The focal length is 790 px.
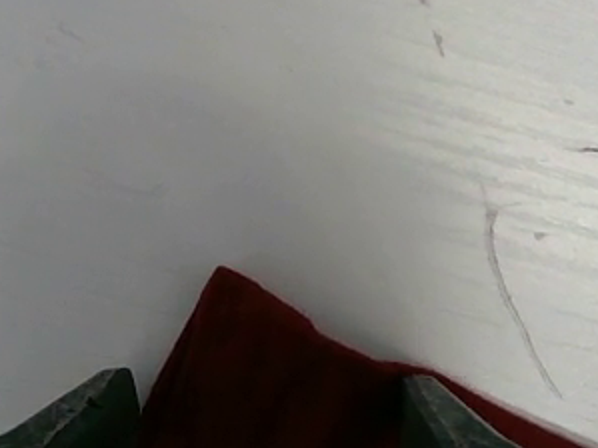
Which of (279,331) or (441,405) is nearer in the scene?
(441,405)

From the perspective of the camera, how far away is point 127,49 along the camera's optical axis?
142mm

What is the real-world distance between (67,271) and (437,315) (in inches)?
2.79

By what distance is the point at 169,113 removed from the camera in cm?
14.4

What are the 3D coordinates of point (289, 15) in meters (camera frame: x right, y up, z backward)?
(-0.002, 0.036, -0.141)

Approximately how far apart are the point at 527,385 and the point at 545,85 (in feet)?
0.185

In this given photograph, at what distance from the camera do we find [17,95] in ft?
0.472

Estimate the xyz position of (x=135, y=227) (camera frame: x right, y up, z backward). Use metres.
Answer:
(-0.031, -0.001, -0.147)

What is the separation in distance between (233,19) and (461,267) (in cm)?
6.1

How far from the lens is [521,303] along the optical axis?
14.9 cm

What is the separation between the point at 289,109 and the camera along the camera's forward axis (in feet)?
0.472

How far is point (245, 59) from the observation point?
0.468 ft

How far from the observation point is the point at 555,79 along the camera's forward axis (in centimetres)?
14.3

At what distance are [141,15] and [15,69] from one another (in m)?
0.025

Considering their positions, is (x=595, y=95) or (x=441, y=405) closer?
(x=441, y=405)

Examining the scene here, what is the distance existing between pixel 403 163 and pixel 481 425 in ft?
0.174

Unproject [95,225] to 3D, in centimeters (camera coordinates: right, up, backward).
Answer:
(-3.8, 0.0, -14.7)

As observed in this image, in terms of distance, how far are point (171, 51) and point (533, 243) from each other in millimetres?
75

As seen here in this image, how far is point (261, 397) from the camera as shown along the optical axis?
148mm

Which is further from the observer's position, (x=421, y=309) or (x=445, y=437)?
(x=421, y=309)

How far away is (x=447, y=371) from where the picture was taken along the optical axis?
151 mm
